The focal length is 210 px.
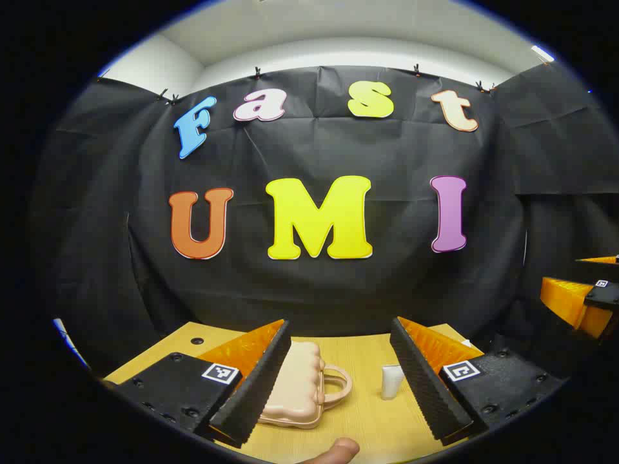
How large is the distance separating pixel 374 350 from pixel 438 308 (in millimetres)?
303

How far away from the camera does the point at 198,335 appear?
61.2 cm

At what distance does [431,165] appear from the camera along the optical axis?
0.604m

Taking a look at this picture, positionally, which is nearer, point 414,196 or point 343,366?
point 343,366

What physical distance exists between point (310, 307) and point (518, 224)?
0.932 m

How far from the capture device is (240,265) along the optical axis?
678 mm

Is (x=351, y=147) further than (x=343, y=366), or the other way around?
(x=351, y=147)

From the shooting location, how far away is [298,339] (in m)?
0.632

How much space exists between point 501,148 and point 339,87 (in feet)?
2.521

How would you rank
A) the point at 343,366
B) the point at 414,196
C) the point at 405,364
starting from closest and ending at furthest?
the point at 405,364
the point at 343,366
the point at 414,196

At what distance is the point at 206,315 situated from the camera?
2.274ft

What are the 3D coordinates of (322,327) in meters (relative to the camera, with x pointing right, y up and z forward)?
(0.032, -0.380, 0.645)

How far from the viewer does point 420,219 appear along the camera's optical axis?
0.607 meters

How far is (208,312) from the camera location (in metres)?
0.692

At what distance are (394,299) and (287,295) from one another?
362 mm

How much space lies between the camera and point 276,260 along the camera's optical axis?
66.2 centimetres

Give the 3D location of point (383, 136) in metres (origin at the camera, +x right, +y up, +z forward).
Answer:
(0.253, 0.400, 0.632)
